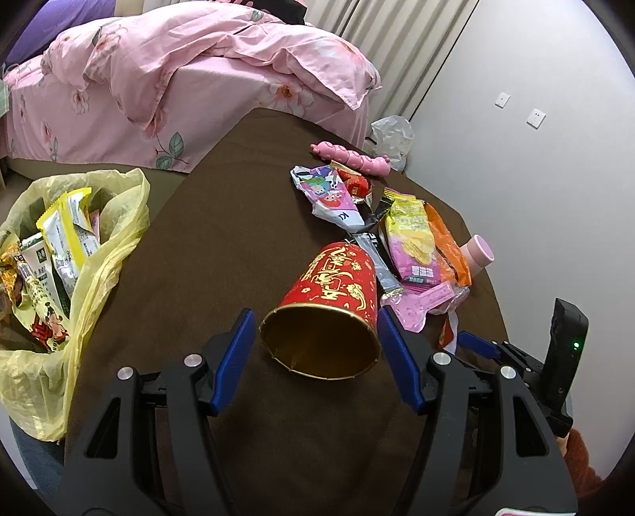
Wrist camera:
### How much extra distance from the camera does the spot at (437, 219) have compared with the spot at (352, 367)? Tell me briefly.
by 17.2 centimeters

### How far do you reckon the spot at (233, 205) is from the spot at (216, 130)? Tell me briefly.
About 32.4 centimeters apart.

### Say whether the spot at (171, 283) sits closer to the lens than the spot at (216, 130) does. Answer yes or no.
yes

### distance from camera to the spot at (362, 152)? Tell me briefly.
44.9 centimeters.

